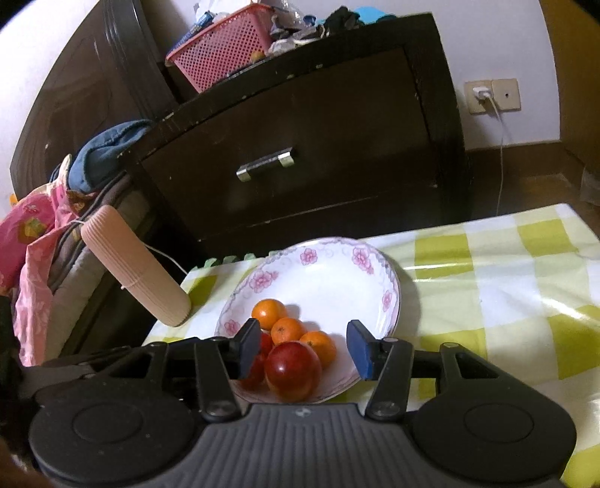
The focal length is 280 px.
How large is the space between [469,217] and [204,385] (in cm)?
42.8

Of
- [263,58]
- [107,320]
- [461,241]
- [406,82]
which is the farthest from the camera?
[107,320]

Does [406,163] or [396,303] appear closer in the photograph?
[396,303]

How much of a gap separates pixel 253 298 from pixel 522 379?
26.9 cm

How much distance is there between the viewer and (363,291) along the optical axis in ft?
0.836

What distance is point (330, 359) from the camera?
0.208m

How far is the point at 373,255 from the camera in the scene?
0.251m

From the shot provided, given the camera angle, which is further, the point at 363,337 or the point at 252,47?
the point at 252,47

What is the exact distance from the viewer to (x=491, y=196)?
64.5 cm

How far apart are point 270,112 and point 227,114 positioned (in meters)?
0.062

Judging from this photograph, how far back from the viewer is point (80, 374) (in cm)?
11.9

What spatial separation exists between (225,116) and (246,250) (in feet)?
0.833

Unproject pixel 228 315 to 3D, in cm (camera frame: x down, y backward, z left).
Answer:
(5.8, -28.4, 8.0)

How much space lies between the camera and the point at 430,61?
23.5 centimetres

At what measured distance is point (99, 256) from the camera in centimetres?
27.0

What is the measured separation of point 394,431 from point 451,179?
14.81 inches

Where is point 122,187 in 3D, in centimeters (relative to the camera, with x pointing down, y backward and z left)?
(-14.2, -44.2, 35.2)

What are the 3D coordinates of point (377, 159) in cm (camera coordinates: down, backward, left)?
(-13.5, -35.0, -9.8)

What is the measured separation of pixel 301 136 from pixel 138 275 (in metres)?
0.275

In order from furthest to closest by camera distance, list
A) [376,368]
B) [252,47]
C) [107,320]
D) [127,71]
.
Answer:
[127,71], [252,47], [107,320], [376,368]

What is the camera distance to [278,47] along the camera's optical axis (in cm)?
36.9

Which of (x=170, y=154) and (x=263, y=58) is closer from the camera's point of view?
(x=263, y=58)

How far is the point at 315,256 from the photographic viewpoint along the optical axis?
11.91 inches
